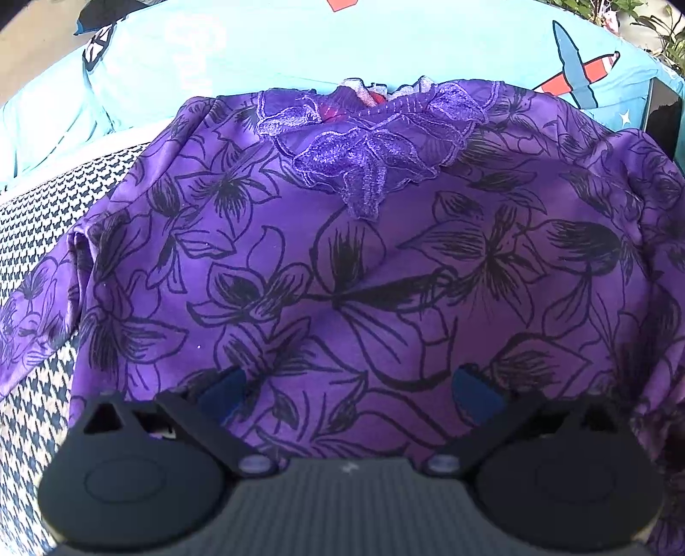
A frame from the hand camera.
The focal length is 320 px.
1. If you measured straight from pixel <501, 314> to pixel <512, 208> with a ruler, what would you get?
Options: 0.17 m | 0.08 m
0.08 m
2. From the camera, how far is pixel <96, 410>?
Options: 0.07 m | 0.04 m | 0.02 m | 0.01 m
0.07 m
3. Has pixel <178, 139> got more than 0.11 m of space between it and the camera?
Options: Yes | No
Yes
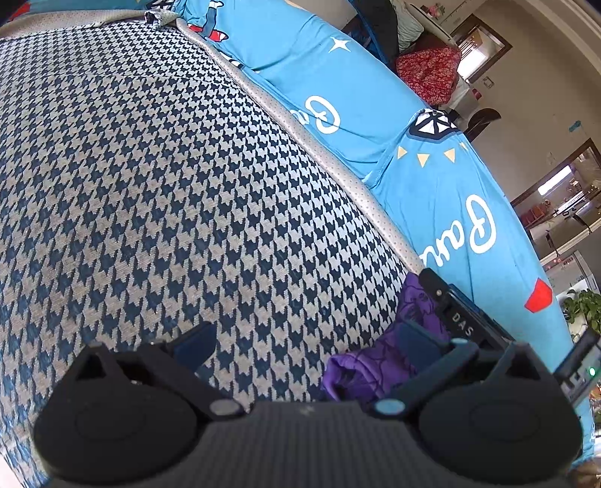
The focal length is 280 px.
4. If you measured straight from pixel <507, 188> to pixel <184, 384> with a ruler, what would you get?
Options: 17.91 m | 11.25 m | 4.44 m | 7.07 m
4.44 m
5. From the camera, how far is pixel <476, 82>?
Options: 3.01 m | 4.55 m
3.01 m
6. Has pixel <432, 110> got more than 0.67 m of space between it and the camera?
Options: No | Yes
No
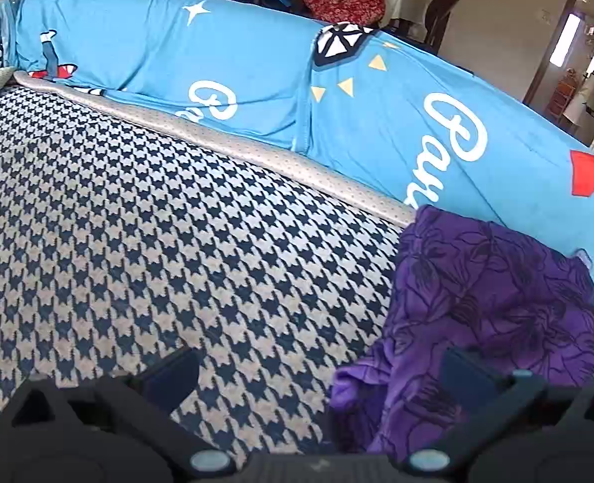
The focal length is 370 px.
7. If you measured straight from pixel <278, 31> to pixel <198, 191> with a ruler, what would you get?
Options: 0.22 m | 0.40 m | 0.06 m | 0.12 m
0.22 m
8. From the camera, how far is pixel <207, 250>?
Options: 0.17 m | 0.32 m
0.32 m
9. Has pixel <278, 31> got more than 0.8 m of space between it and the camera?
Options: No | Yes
No
